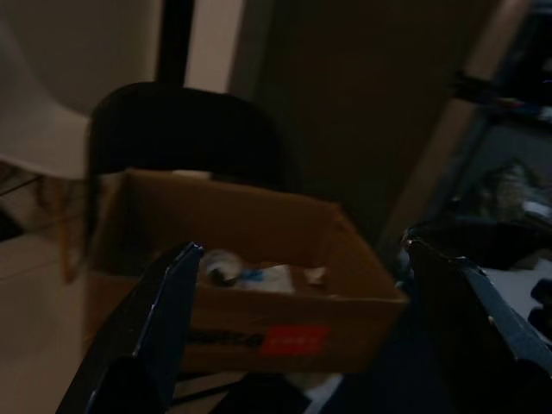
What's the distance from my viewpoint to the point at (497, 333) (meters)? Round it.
0.07 m
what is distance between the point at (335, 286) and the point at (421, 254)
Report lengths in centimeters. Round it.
68 cm
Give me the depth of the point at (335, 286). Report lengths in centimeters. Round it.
76 cm
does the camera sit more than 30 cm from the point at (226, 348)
yes
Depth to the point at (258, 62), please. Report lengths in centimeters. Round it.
99 cm
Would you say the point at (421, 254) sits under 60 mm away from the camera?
no
